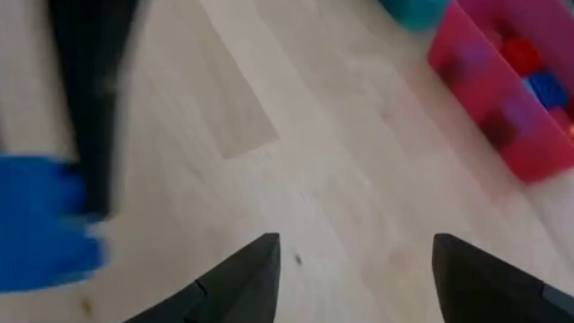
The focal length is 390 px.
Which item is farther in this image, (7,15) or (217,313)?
(7,15)

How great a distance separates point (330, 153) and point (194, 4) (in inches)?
7.26

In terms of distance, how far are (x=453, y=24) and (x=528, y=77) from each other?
0.356ft

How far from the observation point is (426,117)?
13.79 inches

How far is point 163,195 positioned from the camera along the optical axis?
0.896 ft

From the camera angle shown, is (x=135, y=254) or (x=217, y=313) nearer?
(x=217, y=313)

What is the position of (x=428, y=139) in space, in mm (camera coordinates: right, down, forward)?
(126, -20, 339)

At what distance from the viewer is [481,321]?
75mm

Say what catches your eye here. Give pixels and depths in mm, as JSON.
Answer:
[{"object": "blue block", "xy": [21, 227], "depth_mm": 95}]

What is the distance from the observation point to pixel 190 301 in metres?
0.067

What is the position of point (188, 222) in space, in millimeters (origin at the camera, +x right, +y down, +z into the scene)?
(-66, 41, 267)

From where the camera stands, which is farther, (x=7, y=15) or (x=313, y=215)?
(x=7, y=15)

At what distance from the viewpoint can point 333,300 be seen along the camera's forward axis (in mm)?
258

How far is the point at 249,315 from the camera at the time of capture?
3.00 inches

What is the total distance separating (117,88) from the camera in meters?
0.103

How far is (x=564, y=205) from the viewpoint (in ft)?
1.087

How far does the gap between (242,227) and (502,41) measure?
0.351m

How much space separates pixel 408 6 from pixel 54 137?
327 mm
